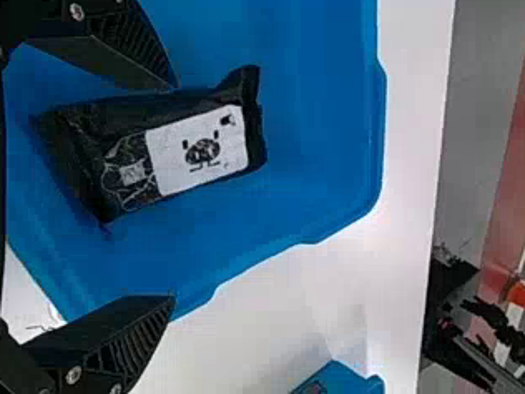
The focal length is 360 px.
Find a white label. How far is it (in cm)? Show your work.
Pixel: (198, 152)
Edges: (153, 164), (245, 136)
Size in pixels = √((245 - 153)² + (164 - 136)²) = 96 px
Real size ≈ 6.4 cm
Depth = focal length × real size / size in pixels = 360 × 6.4 / 96 = 24.0 cm
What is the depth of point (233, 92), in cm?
24.5
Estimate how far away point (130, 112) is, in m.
0.214
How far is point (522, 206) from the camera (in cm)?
297.3
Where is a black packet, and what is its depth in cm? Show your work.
Pixel: (140, 148)
Edges: (59, 169), (262, 125)
Size in pixels = √((262 - 59)² + (169 - 125)²) = 208 px
Real size ≈ 13.0 cm
Depth = focal length × real size / size in pixels = 360 × 13.0 / 208 = 22.5 cm
